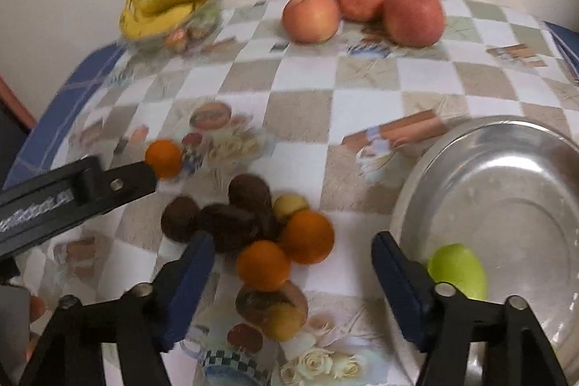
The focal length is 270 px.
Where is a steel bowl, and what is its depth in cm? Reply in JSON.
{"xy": [508, 188], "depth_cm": 17.2}
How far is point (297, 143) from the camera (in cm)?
24.4
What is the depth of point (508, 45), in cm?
26.0
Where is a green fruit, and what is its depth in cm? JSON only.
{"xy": [453, 263], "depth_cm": 13.4}
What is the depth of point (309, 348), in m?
0.15
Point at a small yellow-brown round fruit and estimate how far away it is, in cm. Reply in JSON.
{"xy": [290, 203], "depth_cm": 19.3}
